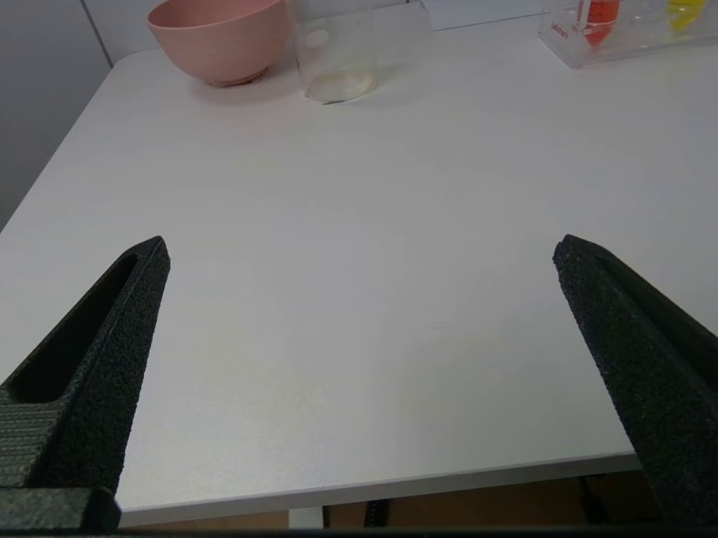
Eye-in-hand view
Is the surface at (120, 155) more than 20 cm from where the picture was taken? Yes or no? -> Yes.
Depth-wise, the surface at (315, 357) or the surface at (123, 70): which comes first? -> The surface at (315, 357).
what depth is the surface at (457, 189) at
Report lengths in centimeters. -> 33.8 cm.
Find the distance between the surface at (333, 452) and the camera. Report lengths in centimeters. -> 22.2 cm.
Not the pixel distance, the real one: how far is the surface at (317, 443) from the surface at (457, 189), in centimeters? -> 19.5 cm.
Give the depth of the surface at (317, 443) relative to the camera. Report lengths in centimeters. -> 22.5 cm.
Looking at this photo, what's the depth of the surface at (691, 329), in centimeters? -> 8.8 cm.
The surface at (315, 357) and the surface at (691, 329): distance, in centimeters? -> 19.1 cm.
